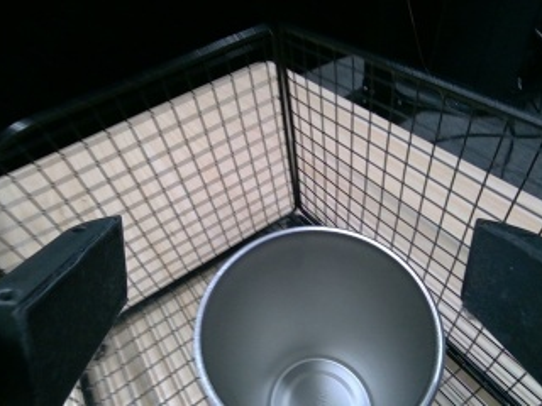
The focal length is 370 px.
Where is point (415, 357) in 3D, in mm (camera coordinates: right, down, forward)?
(54, 58, 138)

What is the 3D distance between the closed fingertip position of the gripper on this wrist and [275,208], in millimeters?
221

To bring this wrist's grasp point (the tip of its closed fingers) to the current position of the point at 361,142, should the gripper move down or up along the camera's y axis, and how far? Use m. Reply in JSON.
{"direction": "up", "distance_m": 0.068}

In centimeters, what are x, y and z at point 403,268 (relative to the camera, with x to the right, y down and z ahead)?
(5.0, 2.5, 14.0)

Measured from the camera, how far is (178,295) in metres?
0.28

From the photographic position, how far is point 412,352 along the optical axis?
143 mm

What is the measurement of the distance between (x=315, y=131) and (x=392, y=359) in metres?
0.28

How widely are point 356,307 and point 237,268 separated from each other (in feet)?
0.20

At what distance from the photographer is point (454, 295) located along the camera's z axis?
0.25 meters

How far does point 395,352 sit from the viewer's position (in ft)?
0.52

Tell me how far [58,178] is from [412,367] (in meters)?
0.41

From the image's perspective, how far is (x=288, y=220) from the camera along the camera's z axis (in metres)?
0.32

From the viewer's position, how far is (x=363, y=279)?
6.41 inches

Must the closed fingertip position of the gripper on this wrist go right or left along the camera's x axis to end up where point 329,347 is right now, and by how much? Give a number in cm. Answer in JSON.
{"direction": "right", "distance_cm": 2.7}

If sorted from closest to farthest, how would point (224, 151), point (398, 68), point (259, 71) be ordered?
point (398, 68) < point (224, 151) < point (259, 71)

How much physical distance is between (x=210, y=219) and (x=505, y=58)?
1353 millimetres

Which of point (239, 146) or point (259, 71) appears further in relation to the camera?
point (259, 71)

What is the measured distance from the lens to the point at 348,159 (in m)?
0.37

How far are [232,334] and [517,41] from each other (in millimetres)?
1458

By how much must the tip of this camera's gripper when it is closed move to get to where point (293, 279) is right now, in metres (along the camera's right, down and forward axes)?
(0.006, 0.030, 0.060)

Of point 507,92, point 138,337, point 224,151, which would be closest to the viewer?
point 138,337

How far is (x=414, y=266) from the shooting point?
0.28 m

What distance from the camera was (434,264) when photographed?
27.3 cm

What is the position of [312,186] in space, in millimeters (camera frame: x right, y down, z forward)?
(38, -15, 346)

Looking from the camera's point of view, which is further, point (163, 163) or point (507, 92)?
point (507, 92)

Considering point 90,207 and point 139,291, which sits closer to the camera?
point 139,291
